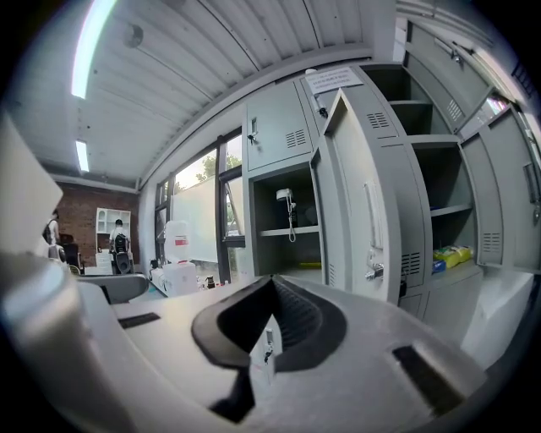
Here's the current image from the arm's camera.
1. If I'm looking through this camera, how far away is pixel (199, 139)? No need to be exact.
166 cm
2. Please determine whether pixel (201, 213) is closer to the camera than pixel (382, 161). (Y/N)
N
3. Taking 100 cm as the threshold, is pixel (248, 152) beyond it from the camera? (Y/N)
N
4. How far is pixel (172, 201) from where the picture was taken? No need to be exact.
232 cm
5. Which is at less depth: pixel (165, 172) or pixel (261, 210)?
Pixel (261, 210)
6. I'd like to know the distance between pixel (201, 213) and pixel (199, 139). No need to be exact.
117 cm
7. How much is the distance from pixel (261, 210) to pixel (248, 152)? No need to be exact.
25 cm
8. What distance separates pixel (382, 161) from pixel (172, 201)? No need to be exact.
316 cm
